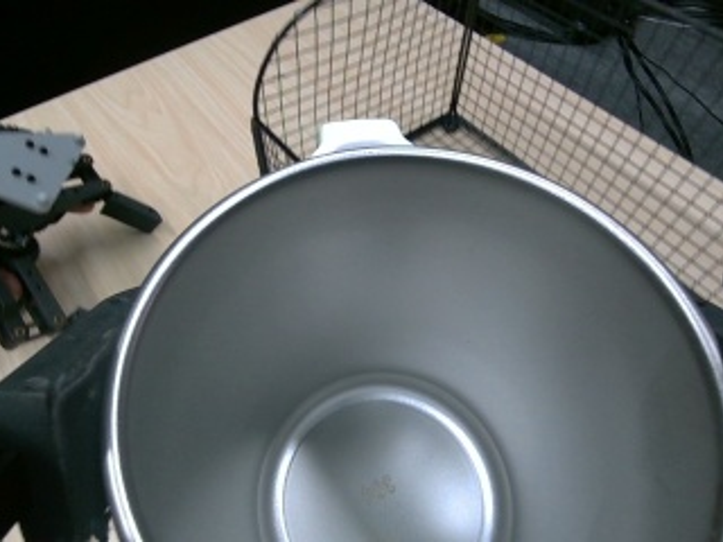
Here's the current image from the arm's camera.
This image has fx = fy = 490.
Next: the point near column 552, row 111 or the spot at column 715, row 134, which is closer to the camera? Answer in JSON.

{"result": "point near column 552, row 111"}

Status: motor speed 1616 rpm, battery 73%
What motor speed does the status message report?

The reported motor speed is 1616 rpm.

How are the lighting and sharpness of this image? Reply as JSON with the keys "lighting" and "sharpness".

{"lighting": "moderate, with bright reflections on the metal rim", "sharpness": "slightly soft"}

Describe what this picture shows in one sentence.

A view down into a large round grey metal container with a shiny rim, with a black wire mesh basket behind it and a black and grey mechanical device to the left on a light wood surface.

